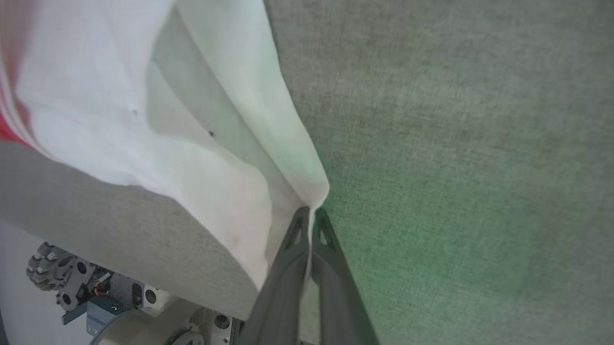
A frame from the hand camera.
The actual distance between the point at column 393, row 208 and the point at column 553, row 88 is close to 6.9 cm.
The point at column 418, row 24 lies at roughly 8.1 cm from the camera.
Along the camera's viewing axis, the point at column 371, row 160 is 9.6 cm out.
Measured from the camera, the point at column 553, row 88 is 7.8 cm away.
Measured from the camera, the point at column 456, row 99 is 8.5 cm away.
Looking at the point at column 489, row 103 and the point at column 80, row 178, the camera sits closer to the point at column 489, row 103.
distance from the point at column 489, row 103 to the point at column 371, row 160 is roughly 4.6 cm
The vector from the point at column 80, row 178 to the point at column 456, row 99 has a length of 18.4 cm.
